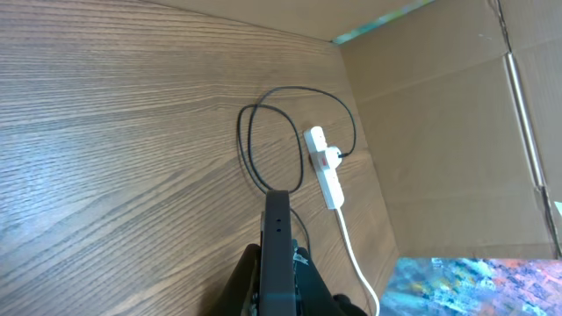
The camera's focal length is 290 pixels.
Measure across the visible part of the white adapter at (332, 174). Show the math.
Actual span: about 20.6 cm
Edge pixels: (316, 127), (342, 204)
Span in the image = sqrt((342 - 316)^2 + (204 - 127)^2) = 81 px
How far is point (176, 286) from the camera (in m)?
0.37
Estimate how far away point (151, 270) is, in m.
0.35
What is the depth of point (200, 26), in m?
0.50
